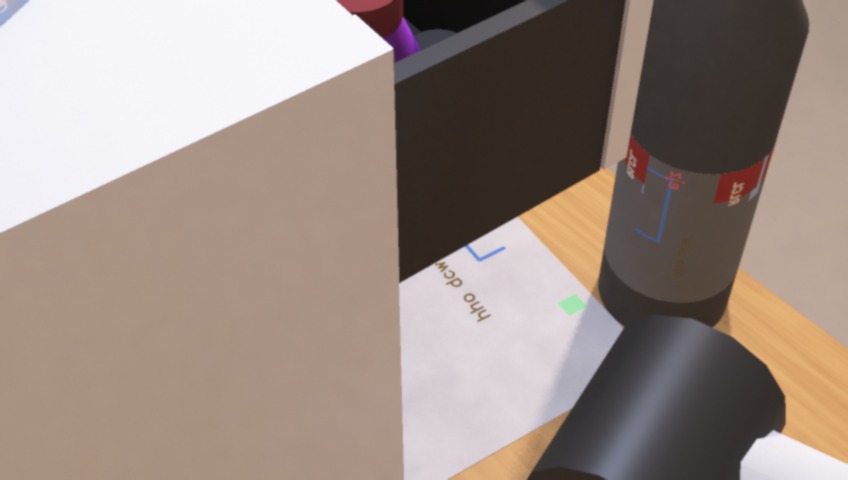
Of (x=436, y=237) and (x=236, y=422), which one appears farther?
(x=436, y=237)

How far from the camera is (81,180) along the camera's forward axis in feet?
0.939

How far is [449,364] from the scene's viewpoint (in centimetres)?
78.3

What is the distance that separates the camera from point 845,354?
0.789m

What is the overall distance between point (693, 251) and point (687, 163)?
0.073 metres

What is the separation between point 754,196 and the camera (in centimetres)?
71.3

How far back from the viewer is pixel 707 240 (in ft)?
2.368

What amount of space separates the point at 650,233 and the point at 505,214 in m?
0.288

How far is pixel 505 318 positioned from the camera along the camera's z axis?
80.8 cm

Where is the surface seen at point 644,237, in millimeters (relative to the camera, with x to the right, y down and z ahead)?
(134, -2, 735)

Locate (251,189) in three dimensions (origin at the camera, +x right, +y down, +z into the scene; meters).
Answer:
(-0.045, -0.013, 0.319)

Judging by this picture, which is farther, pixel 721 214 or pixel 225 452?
pixel 721 214

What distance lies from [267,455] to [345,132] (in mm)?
133

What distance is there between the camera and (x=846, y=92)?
202.3 centimetres

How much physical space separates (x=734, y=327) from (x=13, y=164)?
0.602m

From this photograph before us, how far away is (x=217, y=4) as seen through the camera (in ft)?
1.089

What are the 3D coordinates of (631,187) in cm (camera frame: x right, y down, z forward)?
(12.4, -3.1, 72.1)

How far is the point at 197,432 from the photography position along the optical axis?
1.224ft

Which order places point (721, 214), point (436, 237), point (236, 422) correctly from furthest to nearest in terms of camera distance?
1. point (721, 214)
2. point (436, 237)
3. point (236, 422)

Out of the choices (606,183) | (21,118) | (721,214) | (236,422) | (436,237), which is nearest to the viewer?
(21,118)

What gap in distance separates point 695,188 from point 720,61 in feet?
0.301

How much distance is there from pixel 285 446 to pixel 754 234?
150.3 centimetres

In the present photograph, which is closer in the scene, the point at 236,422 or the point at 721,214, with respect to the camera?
the point at 236,422
